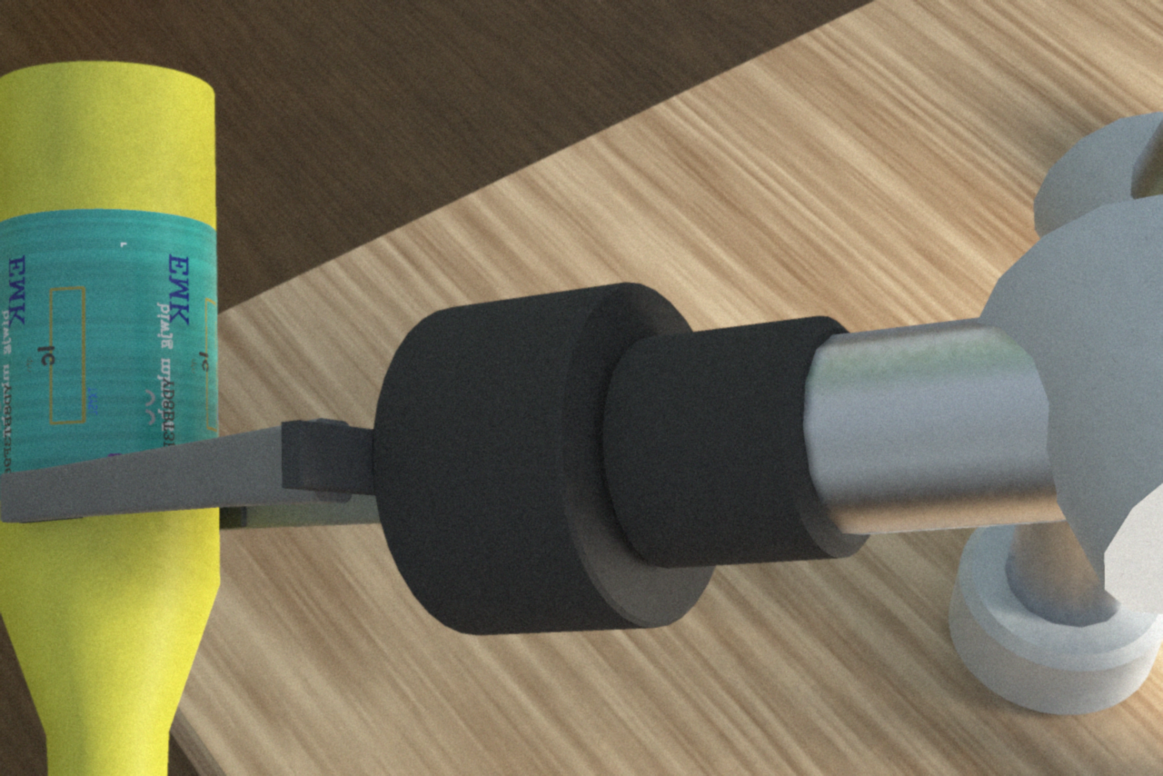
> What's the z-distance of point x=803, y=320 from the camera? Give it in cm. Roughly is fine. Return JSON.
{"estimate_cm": 44}
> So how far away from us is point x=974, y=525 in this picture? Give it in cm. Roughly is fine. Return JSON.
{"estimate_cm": 43}
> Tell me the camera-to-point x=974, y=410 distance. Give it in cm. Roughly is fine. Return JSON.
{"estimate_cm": 41}
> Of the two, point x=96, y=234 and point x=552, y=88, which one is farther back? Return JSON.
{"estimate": "point x=552, y=88"}
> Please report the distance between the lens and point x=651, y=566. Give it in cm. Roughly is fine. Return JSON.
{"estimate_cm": 46}
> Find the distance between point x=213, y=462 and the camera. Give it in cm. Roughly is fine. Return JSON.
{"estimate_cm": 47}
